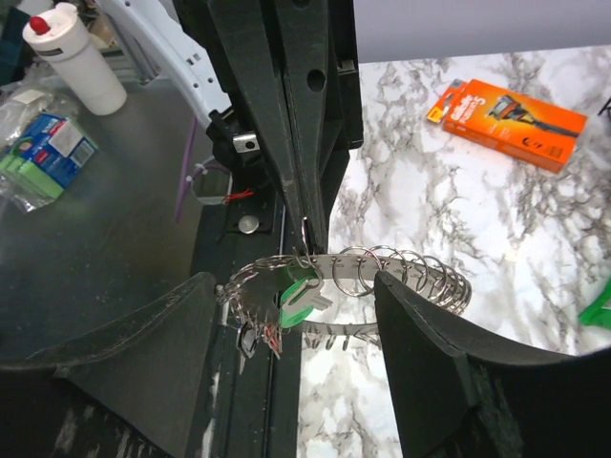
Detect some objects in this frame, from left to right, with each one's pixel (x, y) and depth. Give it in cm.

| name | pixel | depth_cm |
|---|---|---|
| clear plastic bag | [22, 103] | 64.2 |
| blue and green package | [52, 151] | 58.7 |
| white bottle | [57, 35] | 56.4 |
| green plastic object | [287, 320] | 20.0 |
| orange box | [544, 135] | 53.3 |

